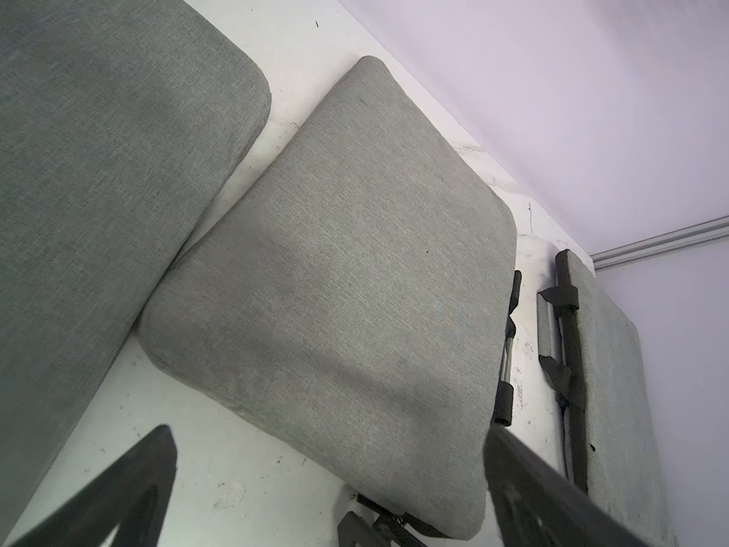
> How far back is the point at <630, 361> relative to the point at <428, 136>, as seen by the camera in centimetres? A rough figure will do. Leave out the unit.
26
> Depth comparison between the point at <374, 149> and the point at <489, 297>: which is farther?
point at <489, 297>
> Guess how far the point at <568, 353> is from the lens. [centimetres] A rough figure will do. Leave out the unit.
51
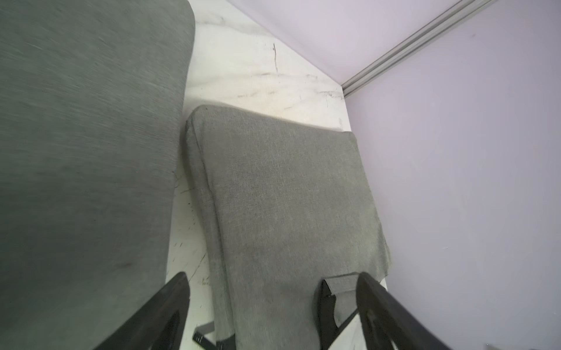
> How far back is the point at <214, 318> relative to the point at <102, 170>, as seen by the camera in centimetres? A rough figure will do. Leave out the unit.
6
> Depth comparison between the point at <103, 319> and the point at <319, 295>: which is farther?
point at <319, 295>
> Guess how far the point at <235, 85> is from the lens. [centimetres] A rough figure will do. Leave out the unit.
31
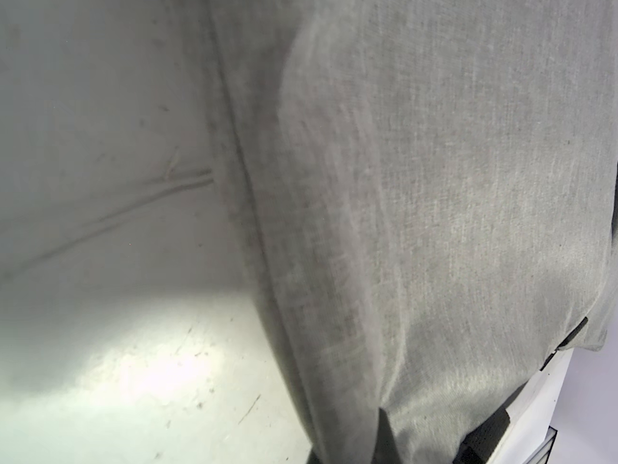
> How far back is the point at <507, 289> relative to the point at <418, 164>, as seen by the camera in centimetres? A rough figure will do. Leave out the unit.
5
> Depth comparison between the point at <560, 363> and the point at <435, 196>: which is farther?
point at <560, 363>
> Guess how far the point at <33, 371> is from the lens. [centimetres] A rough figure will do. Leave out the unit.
10
